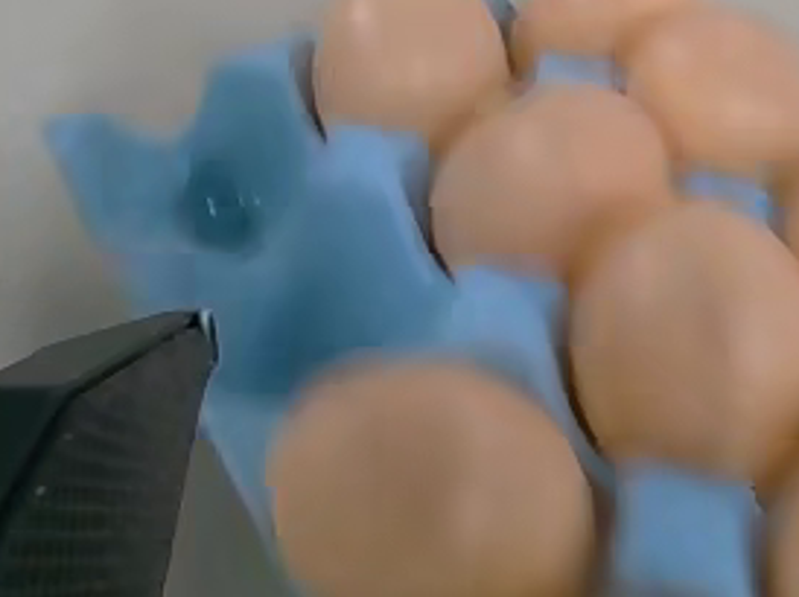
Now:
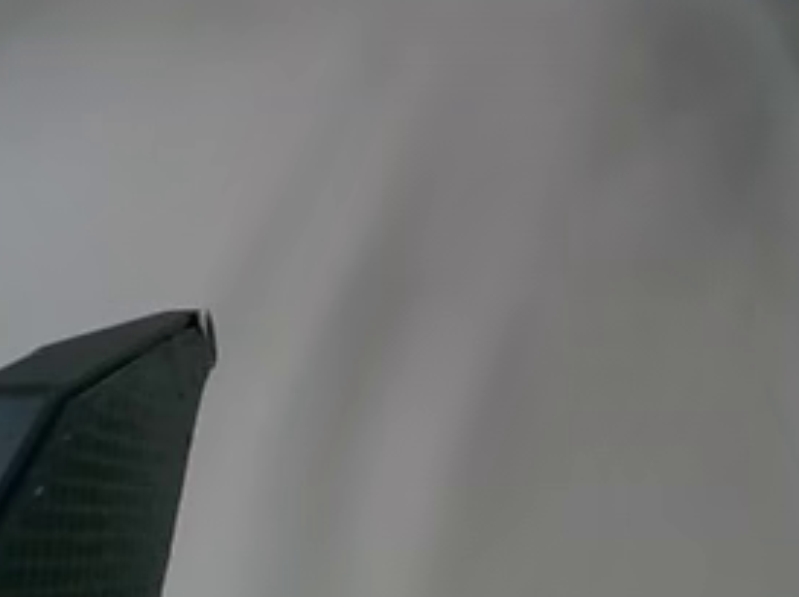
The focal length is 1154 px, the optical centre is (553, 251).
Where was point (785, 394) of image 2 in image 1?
out of view
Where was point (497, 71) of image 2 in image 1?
out of view
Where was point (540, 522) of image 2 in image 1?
out of view
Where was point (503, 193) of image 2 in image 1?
out of view
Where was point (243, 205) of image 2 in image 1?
out of view
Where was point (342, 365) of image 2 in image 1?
out of view
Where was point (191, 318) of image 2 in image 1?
on the gripper
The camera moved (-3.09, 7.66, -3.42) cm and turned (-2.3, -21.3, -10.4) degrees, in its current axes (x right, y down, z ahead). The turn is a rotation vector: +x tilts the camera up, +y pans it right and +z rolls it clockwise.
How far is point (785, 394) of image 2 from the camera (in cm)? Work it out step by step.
Same point in image 1: out of view, so can't triangulate
Depth by eye: about 18.0 cm
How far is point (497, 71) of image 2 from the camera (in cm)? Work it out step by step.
Same point in image 1: out of view, so can't triangulate
Depth by eye: about 24.4 cm
